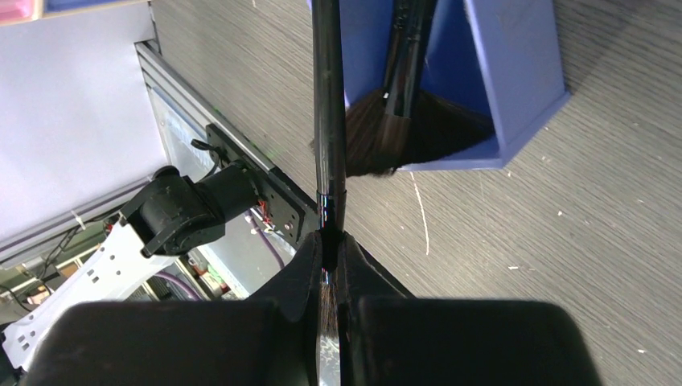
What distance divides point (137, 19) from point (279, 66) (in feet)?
1.217

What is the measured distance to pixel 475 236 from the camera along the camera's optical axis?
247mm

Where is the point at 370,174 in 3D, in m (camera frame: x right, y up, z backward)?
(0.016, 0.010, -0.162)

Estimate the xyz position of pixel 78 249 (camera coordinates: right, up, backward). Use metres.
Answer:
(-0.511, -0.104, -0.681)

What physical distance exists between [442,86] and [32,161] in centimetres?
64.6

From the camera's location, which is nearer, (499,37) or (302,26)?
(499,37)

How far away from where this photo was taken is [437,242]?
0.280 meters

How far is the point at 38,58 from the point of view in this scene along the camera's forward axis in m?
0.470

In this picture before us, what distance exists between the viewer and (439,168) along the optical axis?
14.4 cm

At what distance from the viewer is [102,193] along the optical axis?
0.677 metres

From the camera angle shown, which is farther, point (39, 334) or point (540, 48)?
point (39, 334)

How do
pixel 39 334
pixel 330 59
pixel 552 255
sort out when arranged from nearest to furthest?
pixel 330 59, pixel 552 255, pixel 39 334

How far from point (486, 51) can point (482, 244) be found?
0.160m

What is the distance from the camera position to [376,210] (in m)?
0.315

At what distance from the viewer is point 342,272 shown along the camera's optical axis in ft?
0.325

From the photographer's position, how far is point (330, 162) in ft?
0.417

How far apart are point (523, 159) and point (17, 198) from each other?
73.5 centimetres

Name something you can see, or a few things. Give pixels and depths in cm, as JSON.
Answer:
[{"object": "slim black-handled brush", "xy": [328, 121], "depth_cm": 12.3}]
